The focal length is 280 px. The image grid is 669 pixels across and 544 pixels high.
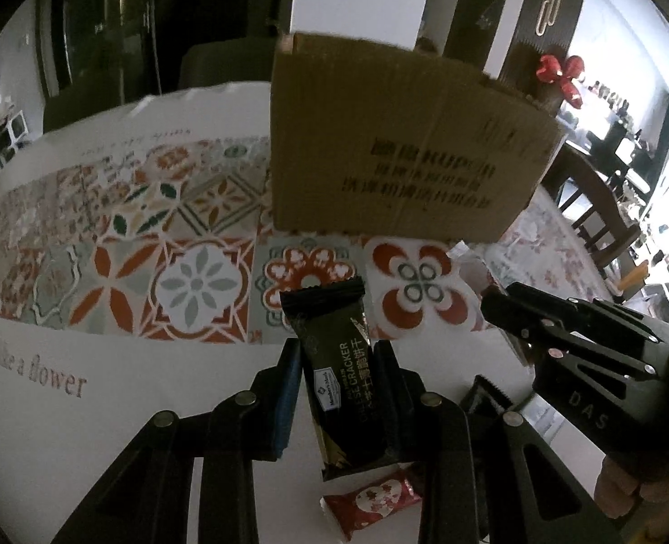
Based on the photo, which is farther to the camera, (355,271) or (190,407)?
(355,271)

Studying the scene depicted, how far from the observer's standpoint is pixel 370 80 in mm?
131

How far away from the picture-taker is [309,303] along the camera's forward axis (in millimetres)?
129

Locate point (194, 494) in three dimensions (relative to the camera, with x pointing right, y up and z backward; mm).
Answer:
(-85, -133, -110)

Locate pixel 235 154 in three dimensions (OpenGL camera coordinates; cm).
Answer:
(-12.3, 14.6, -30.8)

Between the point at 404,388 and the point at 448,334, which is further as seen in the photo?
the point at 448,334

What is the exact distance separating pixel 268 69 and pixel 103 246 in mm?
536

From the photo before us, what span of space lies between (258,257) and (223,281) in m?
0.034

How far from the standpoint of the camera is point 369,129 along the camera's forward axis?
0.159 meters

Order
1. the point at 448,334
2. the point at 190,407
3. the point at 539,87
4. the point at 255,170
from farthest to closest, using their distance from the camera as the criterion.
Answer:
the point at 539,87 > the point at 255,170 > the point at 448,334 > the point at 190,407

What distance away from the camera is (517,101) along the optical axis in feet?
0.430

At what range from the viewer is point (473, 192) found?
7.97 inches

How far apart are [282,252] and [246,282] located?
4.0cm

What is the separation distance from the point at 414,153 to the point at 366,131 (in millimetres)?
38

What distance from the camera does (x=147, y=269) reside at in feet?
0.653

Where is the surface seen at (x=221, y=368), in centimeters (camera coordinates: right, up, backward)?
(-7.4, -6.3, -16.3)

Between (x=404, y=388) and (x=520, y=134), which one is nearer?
(x=404, y=388)

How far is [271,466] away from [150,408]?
0.088 metres

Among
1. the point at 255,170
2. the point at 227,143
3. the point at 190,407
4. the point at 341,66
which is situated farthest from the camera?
the point at 227,143

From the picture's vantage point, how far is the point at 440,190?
0.662ft

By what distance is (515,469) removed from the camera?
43mm

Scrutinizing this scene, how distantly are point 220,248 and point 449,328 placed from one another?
19.6cm

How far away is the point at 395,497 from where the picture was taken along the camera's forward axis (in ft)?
0.368
